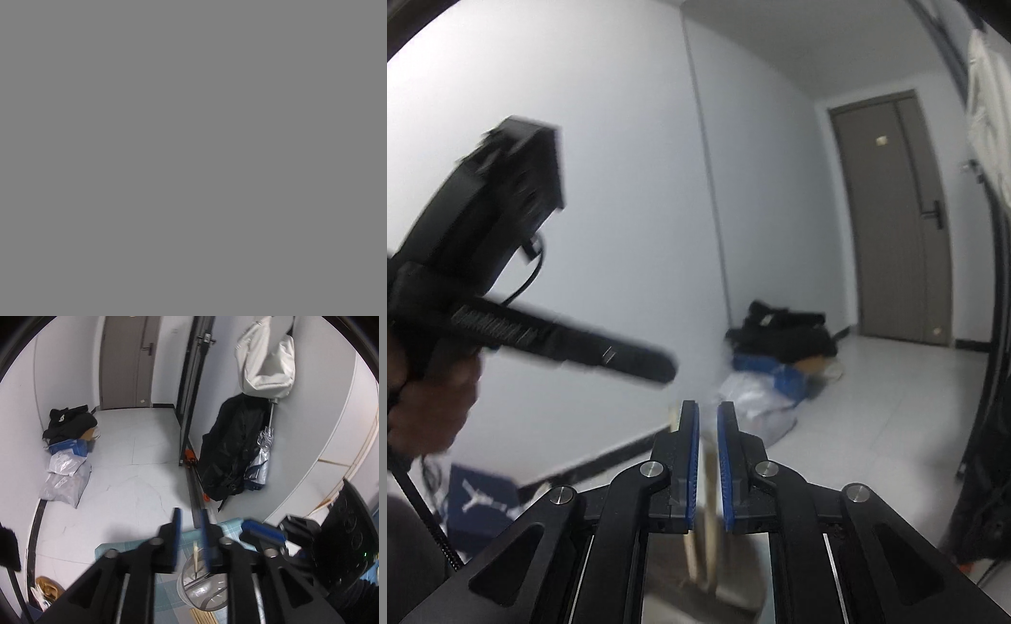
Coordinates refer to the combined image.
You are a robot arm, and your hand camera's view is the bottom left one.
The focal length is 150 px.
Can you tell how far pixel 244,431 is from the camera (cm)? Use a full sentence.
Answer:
From the look of it, pixel 244,431 is 41.0 centimetres from the camera.
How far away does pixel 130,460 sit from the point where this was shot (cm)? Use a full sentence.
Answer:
The estimated depth of pixel 130,460 from the camera is 118.0 centimetres.
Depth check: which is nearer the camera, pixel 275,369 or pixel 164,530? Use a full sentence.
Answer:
Between pixel 275,369 and pixel 164,530, the lens is nearest to pixel 164,530.
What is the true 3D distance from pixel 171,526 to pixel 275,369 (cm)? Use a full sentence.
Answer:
The estimated distance from pixel 275,369 to pixel 171,526 is 47.3 centimetres.
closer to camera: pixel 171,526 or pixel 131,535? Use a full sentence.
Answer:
Comparing how far pixel 171,526 and pixel 131,535 are from the camera, the nearer is pixel 171,526.
